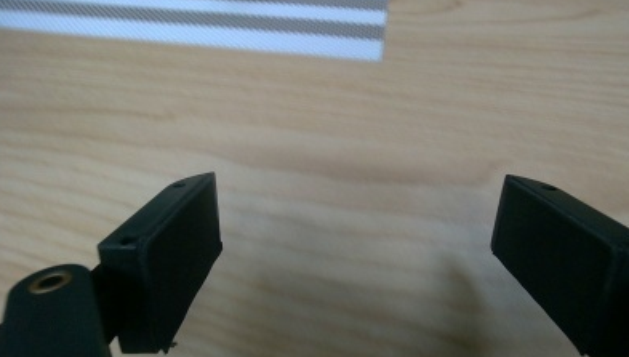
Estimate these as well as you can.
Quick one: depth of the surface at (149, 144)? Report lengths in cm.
Around 14.6 centimeters.

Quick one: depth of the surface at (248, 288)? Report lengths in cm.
Around 11.5 centimeters.

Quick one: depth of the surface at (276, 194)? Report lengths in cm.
Around 13.1 centimeters.

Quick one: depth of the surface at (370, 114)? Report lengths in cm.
Around 14.6 centimeters.

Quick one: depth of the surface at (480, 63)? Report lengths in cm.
Around 15.5 centimeters.

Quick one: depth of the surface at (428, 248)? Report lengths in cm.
Around 11.7 centimeters.

